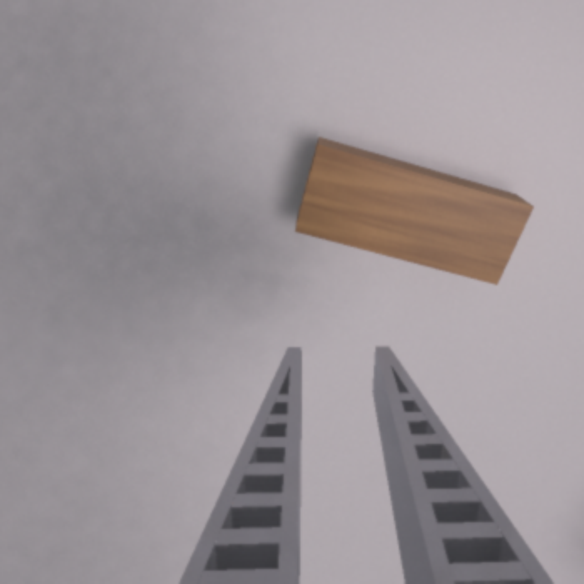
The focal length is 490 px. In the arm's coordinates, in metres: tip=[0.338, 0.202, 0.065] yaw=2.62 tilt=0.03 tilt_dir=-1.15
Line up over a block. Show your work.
Block: pixel (411, 212)
Spot straight below the gripper: (333, 276)
Offset right in the picture ≈ 0.027 m
Offset up in the picture ≈ 0.033 m
Picture right, in the arm's axes = (cos(yaw), sin(yaw)) = (cos(2.62), sin(2.62)) = (-0.867, 0.498)
Picture up, in the arm's axes = (-sin(yaw), cos(yaw)) = (-0.498, -0.867)
Move = offset right × picture right + offset up × picture up = 0.027 × (-0.867, 0.498) + 0.033 × (-0.498, -0.867) = (-0.040, -0.015) m
Target = tip + move = (0.338, 0.202) + (-0.040, -0.015) = (0.298, 0.187) m
Distance to move = √((-0.040)² + (-0.015)²) = 0.043 m
Lined up before moving (within 0.02 m)? 0.043 ≥ 0.02, so no
